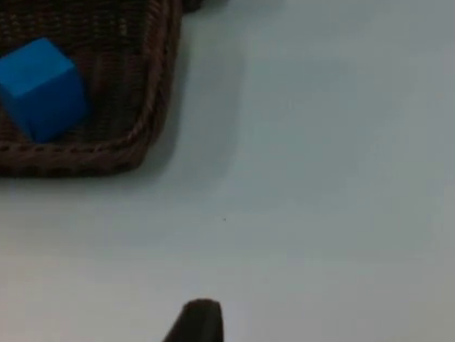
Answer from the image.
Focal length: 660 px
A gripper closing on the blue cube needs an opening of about 6 centimetres.
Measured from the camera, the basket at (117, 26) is 57 centimetres away.
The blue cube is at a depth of 48 centimetres.
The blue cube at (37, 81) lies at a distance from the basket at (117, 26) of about 11 centimetres.
